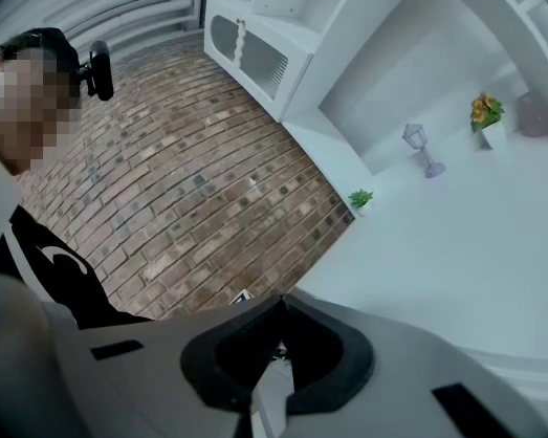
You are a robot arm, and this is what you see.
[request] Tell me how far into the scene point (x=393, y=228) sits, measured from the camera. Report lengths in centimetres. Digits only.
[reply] 35.4
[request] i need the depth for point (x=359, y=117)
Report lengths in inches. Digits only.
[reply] 22.4
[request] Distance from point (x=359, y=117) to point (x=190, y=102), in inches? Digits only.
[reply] 31.7
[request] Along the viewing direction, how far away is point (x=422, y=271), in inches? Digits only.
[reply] 7.5
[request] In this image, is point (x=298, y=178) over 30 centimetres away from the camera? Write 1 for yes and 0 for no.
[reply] 1
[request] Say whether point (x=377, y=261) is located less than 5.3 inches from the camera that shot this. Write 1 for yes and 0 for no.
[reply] 0
